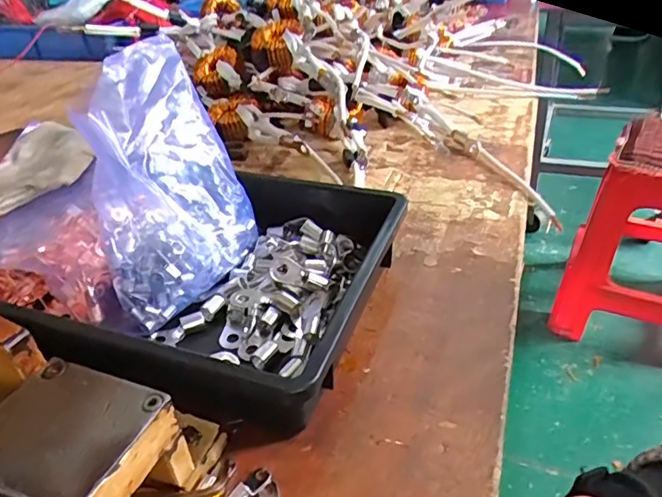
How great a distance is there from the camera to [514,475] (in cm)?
107.8

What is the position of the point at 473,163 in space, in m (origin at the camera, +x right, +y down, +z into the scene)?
(0.178, -0.106, 0.672)

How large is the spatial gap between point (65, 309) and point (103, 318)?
1.53 inches

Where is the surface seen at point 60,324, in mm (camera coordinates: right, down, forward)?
(-187, 53, 371)

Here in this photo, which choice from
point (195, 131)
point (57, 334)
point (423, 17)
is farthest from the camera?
point (423, 17)

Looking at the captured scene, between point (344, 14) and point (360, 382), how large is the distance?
0.609 m

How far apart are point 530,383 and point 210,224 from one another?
40.79 inches

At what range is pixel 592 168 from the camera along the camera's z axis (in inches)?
63.50

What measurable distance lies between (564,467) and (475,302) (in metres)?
0.818

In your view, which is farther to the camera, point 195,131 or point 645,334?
point 645,334

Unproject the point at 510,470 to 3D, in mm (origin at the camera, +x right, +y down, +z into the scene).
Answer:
(364, 449, 1086)

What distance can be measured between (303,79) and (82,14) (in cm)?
79.7

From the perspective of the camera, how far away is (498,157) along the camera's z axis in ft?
2.225

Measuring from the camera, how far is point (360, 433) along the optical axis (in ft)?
1.194

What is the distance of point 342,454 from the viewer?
0.350 m

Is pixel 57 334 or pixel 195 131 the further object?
pixel 195 131

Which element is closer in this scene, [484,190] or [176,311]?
[176,311]

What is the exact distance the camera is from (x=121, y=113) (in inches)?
16.96

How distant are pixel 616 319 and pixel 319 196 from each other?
1.137m

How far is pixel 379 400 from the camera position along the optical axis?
38.5 centimetres

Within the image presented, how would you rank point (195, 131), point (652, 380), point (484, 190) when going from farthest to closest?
point (652, 380) → point (484, 190) → point (195, 131)

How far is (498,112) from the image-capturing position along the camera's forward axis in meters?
0.804

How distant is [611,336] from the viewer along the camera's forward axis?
1366mm
